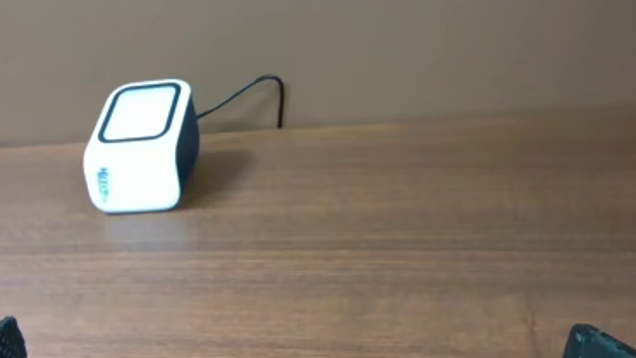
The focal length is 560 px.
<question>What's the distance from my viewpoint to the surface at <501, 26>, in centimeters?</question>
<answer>56.6 centimeters</answer>
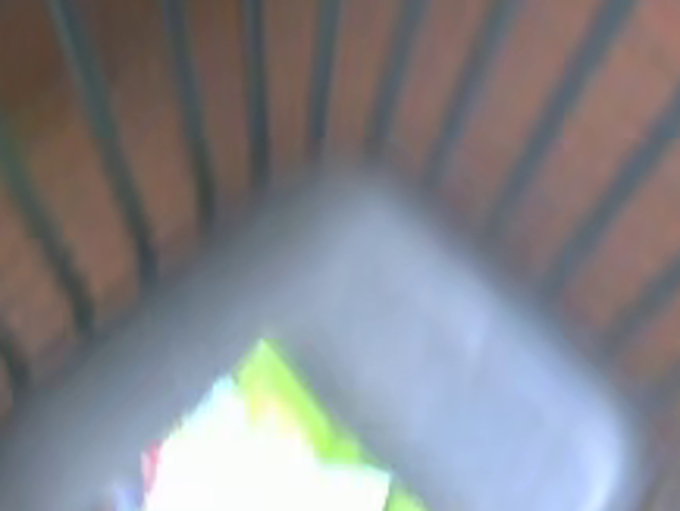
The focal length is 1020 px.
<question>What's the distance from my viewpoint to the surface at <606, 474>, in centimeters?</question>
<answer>44.7 centimeters</answer>
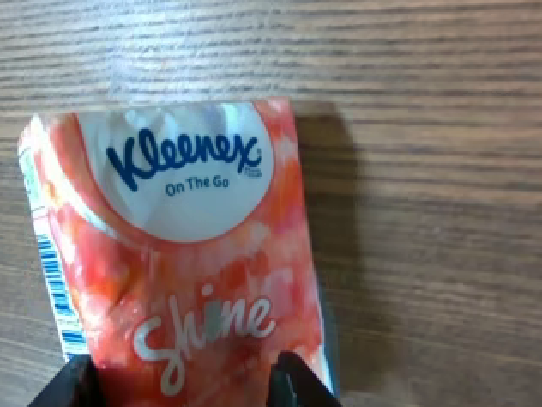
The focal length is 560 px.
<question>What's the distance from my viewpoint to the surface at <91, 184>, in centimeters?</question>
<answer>8.3 centimeters</answer>
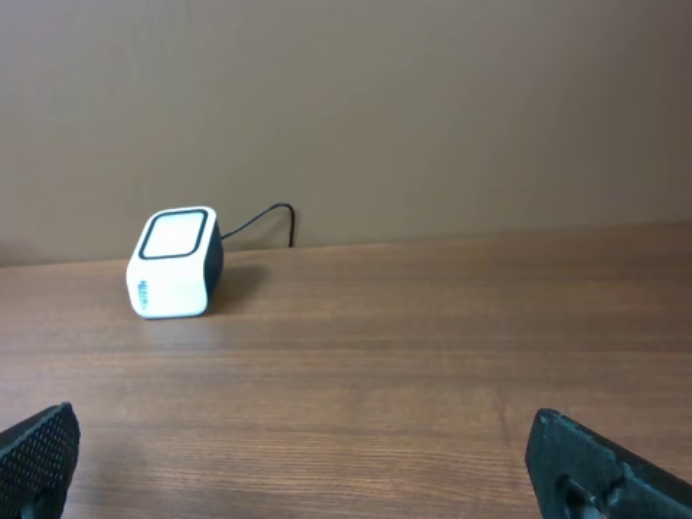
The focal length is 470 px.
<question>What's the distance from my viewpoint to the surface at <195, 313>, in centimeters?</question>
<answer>49.9 centimeters</answer>
